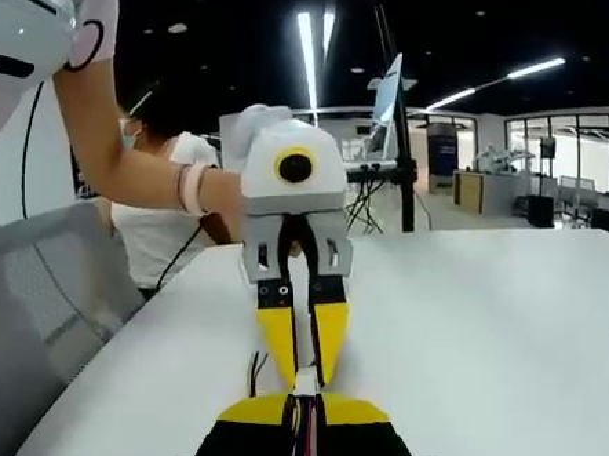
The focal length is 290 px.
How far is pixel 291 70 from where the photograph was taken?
162.37 inches

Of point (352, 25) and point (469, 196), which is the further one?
point (469, 196)

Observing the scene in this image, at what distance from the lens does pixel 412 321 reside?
0.274 metres

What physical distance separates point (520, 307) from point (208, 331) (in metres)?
0.359

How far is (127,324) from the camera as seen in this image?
29.4 cm

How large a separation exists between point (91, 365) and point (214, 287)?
0.212 metres

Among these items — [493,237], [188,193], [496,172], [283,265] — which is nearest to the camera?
[283,265]

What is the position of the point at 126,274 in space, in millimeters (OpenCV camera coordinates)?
(-249, 58, 348)

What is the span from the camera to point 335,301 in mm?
172

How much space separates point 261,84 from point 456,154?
12.633ft

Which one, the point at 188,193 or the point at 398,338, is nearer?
the point at 398,338

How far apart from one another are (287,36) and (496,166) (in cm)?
385.7

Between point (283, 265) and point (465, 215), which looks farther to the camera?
point (465, 215)

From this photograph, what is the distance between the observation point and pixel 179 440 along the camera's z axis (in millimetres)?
140

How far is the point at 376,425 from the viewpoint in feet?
0.242

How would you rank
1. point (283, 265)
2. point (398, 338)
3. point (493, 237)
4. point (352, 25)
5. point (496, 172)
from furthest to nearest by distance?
point (496, 172), point (352, 25), point (493, 237), point (398, 338), point (283, 265)

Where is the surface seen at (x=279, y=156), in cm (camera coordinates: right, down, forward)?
(-1.7, -4.8, 18.9)

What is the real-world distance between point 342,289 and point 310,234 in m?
0.052

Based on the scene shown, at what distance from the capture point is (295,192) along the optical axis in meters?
0.203

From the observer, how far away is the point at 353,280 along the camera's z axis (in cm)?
39.1

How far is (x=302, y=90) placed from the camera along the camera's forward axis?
493.4 centimetres

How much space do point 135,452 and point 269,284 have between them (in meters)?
0.152

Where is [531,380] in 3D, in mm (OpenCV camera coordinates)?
(185, 114, 156)
